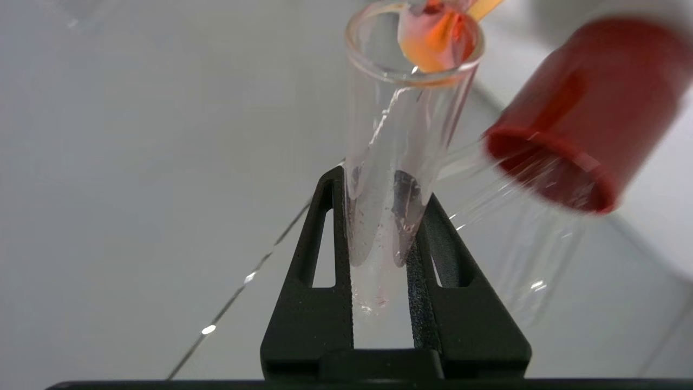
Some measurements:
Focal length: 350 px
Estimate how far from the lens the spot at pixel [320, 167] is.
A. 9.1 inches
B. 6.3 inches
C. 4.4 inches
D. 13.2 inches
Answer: D
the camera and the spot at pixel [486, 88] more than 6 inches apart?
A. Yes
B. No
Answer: A
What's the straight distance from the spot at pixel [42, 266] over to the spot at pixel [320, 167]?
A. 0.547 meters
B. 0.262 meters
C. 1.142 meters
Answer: B
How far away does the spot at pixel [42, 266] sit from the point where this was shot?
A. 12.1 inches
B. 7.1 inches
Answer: A
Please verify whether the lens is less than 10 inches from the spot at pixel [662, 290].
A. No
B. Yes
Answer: A
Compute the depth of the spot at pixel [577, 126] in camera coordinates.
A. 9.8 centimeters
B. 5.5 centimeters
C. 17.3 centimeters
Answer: C
